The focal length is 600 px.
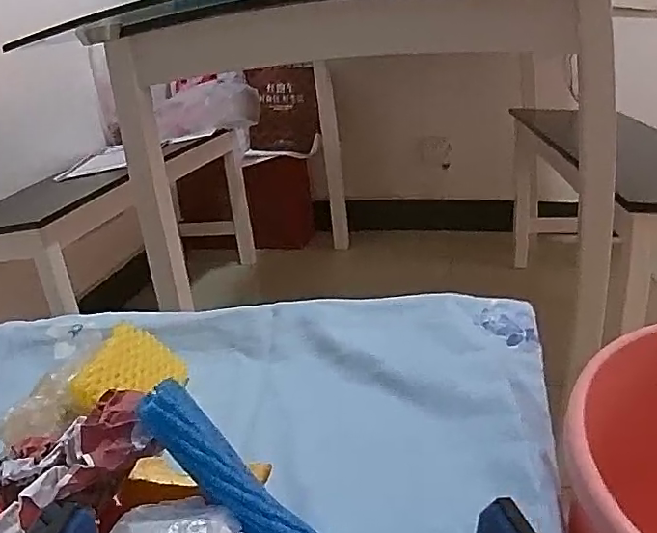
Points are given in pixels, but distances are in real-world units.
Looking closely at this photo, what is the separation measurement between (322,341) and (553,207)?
1649 mm

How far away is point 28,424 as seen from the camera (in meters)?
0.263

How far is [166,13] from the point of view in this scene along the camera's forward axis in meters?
0.669

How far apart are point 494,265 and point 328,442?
1.465 m

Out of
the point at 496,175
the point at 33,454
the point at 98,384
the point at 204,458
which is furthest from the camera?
the point at 496,175

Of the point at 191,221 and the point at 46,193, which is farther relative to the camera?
the point at 191,221

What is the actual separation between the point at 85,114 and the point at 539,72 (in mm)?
1286

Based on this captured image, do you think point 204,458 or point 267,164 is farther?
point 267,164

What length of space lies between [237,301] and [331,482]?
4.547 feet

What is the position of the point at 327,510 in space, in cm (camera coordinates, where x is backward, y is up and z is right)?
(-24.4, -10.6, 0.0)

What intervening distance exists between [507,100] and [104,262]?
1.315 meters

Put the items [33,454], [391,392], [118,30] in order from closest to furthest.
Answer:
1. [33,454]
2. [391,392]
3. [118,30]

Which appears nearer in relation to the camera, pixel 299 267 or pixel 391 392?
pixel 391 392

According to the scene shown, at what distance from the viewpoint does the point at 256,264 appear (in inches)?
72.62

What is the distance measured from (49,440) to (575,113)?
1.495m

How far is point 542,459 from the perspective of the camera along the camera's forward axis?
0.246m

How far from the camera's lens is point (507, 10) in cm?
60.9

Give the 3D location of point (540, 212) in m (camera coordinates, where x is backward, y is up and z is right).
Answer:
(-1.814, 0.186, 0.676)

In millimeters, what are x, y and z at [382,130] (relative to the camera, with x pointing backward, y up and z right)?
(-1897, 444, 177)

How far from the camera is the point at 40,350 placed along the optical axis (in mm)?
396

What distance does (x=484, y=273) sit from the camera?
1635 mm

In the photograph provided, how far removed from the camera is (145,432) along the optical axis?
0.697 feet

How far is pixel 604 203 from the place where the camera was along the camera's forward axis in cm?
66.6
